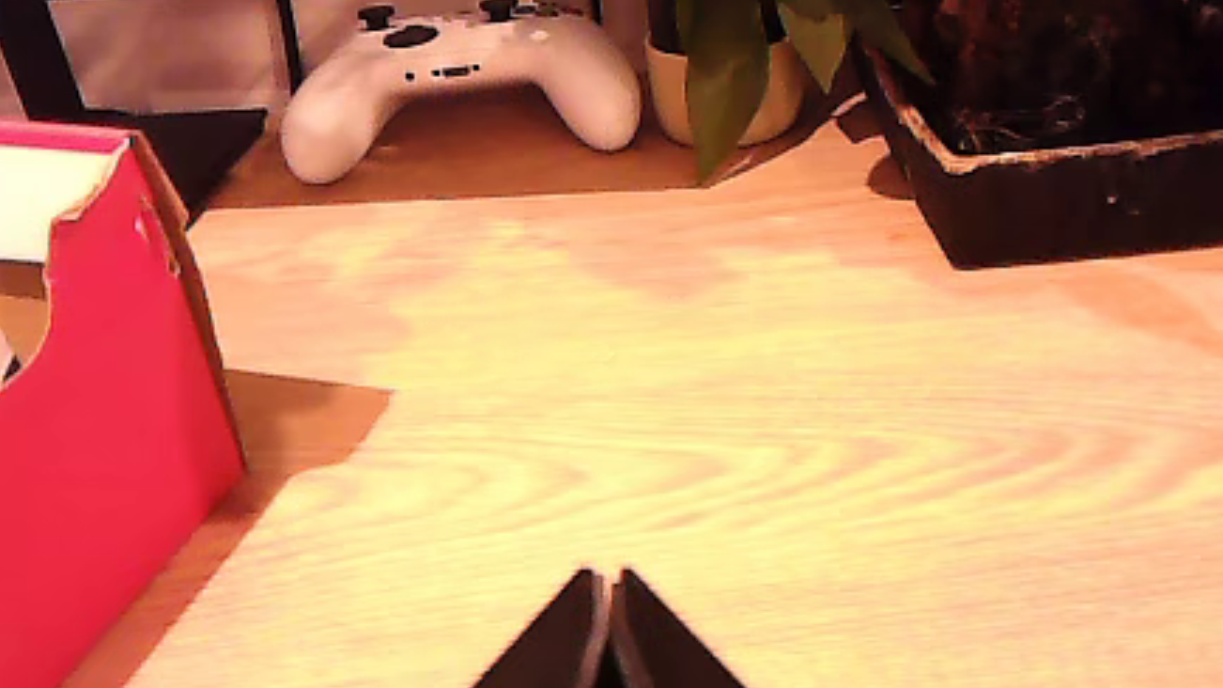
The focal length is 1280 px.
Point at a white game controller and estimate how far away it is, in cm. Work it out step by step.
Pixel: (508, 46)
Endpoints: (292, 100), (628, 63)
Span in the image = √((628 − 292)² + (100 − 63)²) = 338 px
Real span ≈ 14.9 cm
Distance = focal length × real span ÷ span in the image = 1280 × 14.9 ÷ 338 = 56.4 cm
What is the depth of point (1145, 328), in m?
0.400
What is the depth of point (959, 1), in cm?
46.7
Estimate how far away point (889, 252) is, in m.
0.458
